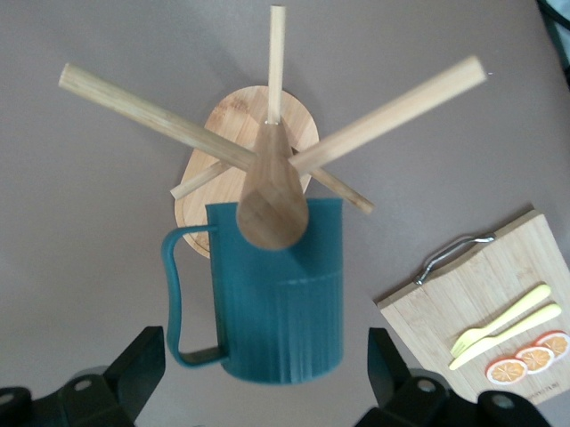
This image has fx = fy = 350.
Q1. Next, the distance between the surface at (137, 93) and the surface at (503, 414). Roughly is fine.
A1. 40 cm

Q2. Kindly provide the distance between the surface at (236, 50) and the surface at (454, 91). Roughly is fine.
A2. 30 cm

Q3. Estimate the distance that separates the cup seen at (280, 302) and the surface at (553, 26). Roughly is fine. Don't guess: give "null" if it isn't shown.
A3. 42 cm

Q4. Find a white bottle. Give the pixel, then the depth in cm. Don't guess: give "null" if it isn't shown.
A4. null

